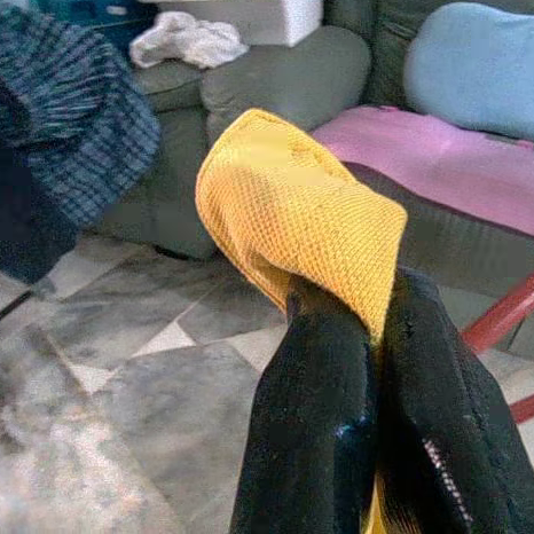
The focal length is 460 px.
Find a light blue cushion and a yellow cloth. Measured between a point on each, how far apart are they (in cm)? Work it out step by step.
Light blue cushion: at (521, 76), depth ≈ 103.5 cm
Yellow cloth: at (284, 210), depth ≈ 8.6 cm
Offset in the image plane ≈ 59.9 cm
Depth offset = 103.5 − 8.6 = 94.9 cm
Distance = √(offset in the image plane² + depth offset²) = √(59.9² + 94.9²) = 112.2 cm
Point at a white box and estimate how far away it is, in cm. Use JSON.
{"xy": [269, 13], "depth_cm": 97.6}
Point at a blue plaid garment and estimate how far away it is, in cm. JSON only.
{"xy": [42, 78], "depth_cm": 70.4}
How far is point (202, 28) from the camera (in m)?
0.94
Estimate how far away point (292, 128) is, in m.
0.11
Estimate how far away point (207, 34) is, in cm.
92.2
